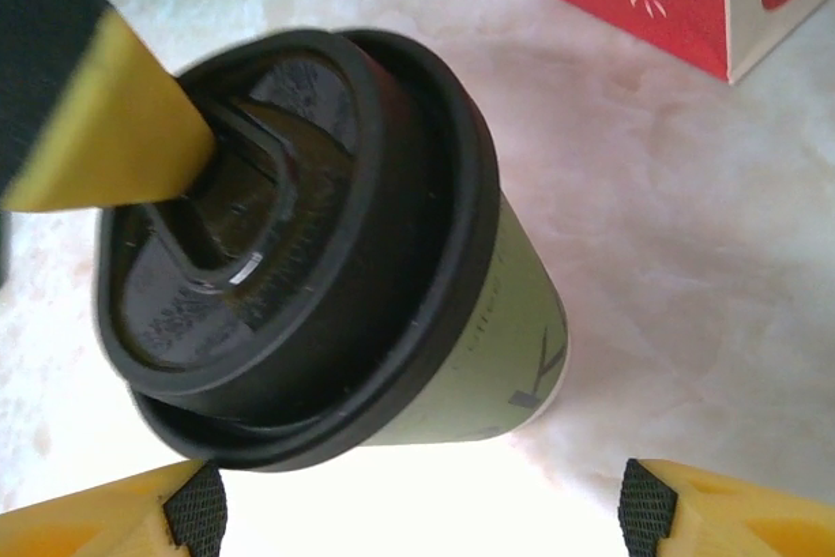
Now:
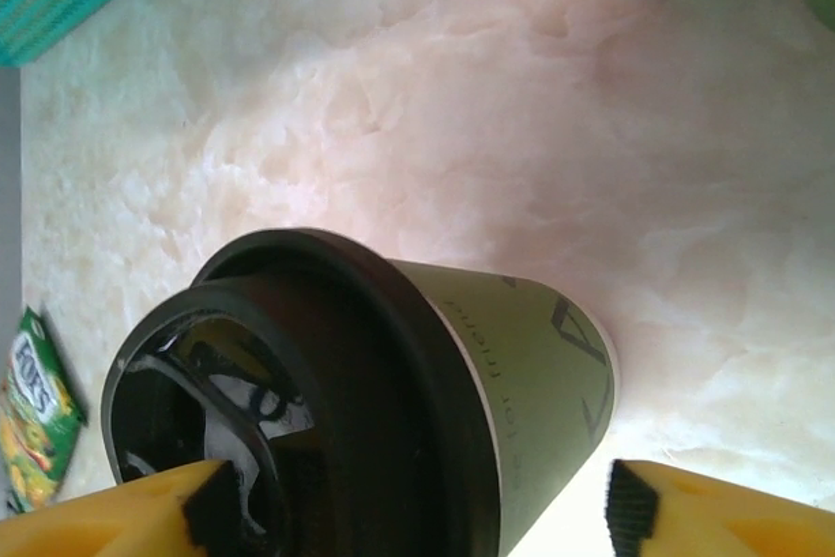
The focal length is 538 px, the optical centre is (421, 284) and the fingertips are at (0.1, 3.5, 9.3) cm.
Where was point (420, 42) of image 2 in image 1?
[505, 55]
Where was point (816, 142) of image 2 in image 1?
[819, 238]
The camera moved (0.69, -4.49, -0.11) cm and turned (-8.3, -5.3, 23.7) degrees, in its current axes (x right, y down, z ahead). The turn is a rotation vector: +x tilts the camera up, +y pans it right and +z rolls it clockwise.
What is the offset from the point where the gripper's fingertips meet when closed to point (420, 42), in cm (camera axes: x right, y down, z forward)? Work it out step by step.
Same point in image 1: (505, 55)
Lens distortion: small
With the camera's turn undone = (505, 55) rotated by (8.3, 5.3, -23.7) degrees = (438, -72)
Shift in y = -72 - 42 = -114 px
Pixels from centre = -72 - 284 = -356 px
Depth = (focal length * move down - pixels from centre * move ahead) / shift = (538 * (-4.49) - (-356) * (-0.11)) / (-114) = (-2415.62 - 39.16) / (-114) = -2454.78 / (-114) = 21.5 cm
Right of the camera = (x - centre x) * depth / focal length = (420 - 421) * 21.5 / 538 = 0.0 cm
Down from the camera = (y - centre y) * depth / focal length = (42 - 284) * 21.5 / 538 = -9.7 cm
From the fingertips = (right, down, depth) - fingertips = (0.0, -9.7, 21.5) - (0.1, 3.5, 9.3) = (-0.1, -13.2, 12.2) cm
Between the fingers? no
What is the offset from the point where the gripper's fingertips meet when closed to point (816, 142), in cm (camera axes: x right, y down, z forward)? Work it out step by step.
Same point in image 1: (819, 238)
Lens distortion: small
With the camera's turn undone = (819, 238) rotated by (8.3, 5.3, -23.7) degrees = (845, -36)
Shift in y = -36 - 142 = -178 px
Pixels from centre = -36 - 284 = -320 px
Depth = (focal length * move down - pixels from centre * move ahead) / shift = (538 * (-4.49) - (-320) * (-0.11)) / (-178) = (-2415.62 - 35.2) / (-178) = -2450.82 / (-178) = 13.8 cm
Right of the camera ≈ 10.3 cm
Down from the camera ≈ -3.7 cm
From the fingertips = (right, down, depth) - fingertips = (10.3, -3.7, 13.8) - (0.1, 3.5, 9.3) = (10.2, -7.2, 4.5) cm
Between the fingers? no
